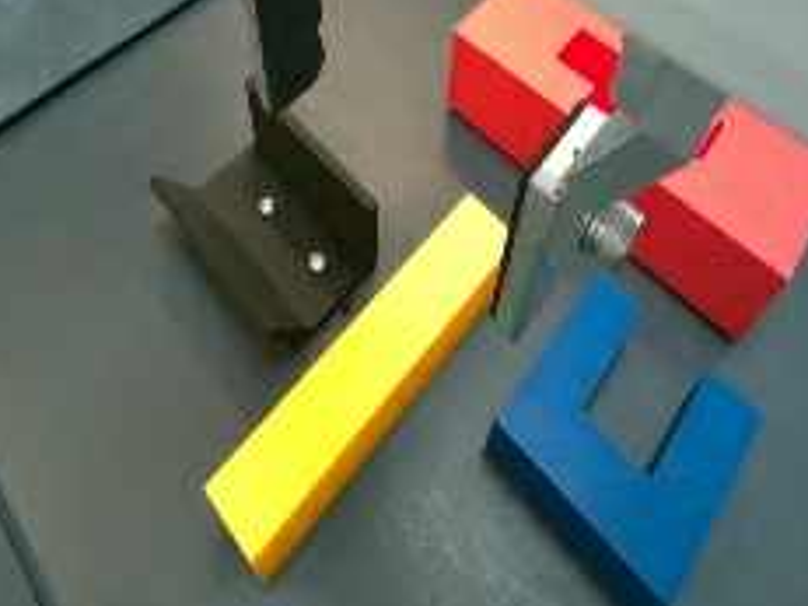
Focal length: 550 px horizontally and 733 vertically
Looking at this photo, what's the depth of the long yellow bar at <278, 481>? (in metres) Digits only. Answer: 0.260
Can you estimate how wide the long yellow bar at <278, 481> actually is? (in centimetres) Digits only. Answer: 4.6
